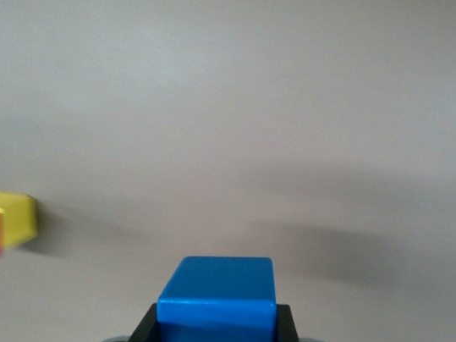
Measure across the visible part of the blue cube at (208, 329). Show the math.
Actual span ~ 4.7 cm
Edges: (159, 329), (275, 329)
Span in pixels = 275 - 159 = 116 px
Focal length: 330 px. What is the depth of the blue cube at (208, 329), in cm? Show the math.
Distance from the camera = focal length * actual span / span in pixels = 330 * 4.7 / 116 = 13.4 cm
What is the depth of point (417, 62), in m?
0.316
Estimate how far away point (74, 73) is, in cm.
34.3
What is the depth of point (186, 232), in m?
0.382
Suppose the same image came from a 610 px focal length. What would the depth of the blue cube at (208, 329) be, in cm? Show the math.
Distance from the camera = focal length * actual span / span in pixels = 610 * 4.7 / 116 = 24.7 cm
